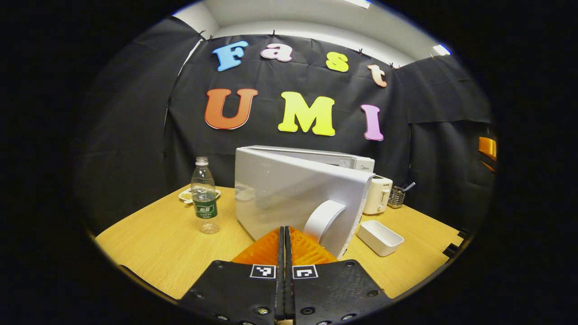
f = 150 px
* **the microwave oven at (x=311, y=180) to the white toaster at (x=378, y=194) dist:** 43 cm.
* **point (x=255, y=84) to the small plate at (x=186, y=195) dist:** 77 cm.
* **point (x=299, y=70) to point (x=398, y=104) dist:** 81 cm.
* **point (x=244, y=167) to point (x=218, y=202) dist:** 29 cm.
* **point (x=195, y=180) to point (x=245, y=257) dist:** 27 cm.
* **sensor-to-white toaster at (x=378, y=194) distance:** 44 cm.
